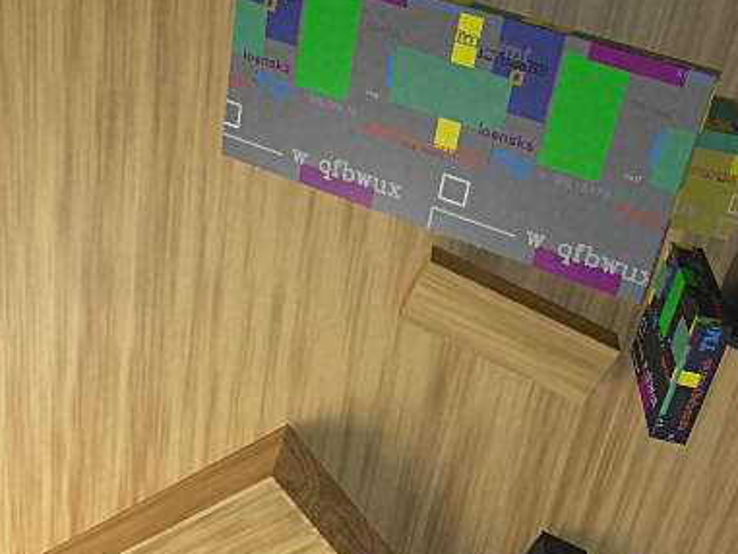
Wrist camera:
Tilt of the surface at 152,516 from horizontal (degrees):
90°
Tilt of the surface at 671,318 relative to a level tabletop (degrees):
90°
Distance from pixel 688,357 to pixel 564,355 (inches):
4 in
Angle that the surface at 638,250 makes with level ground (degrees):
21°
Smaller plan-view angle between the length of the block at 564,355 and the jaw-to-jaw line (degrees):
27°
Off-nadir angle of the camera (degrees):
26°
